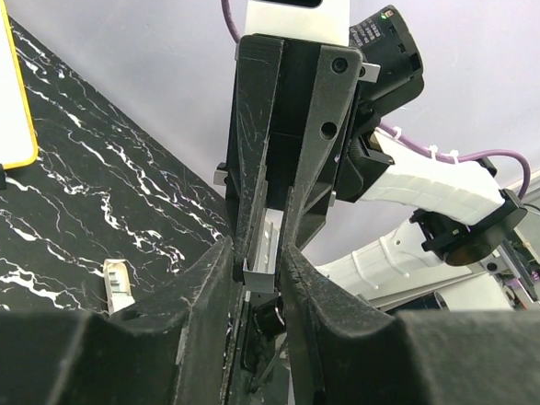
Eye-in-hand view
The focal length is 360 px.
Query: Which one is deeper in the image, point <218, 340> or point <101, 176>?
Result: point <101, 176>
Query: please estimate depth for point <118, 85>
No need to be exact.
Result: 71 centimeters
Query: Which is farther from the spot the photo was taken from, point <261, 84> or point <453, 254>?
Result: point <453, 254>
Query: the depth at point <490, 394>? No need to be exact.
Result: 3 centimeters
Query: Say how far point <261, 84> is from point <328, 22>. No need to be exact.
Result: 5 centimeters
Query: Please verify whether the lens is less than 30 centimeters from point <328, 22>. Answer yes or no.
Result: yes
Query: Please determine how far apart point <118, 85> and point <218, 340> are. No need to be exact.
Result: 73 centimeters
Query: Measure point <490, 394> to point <453, 254>, straight line. No need to be exact.
Result: 52 centimeters
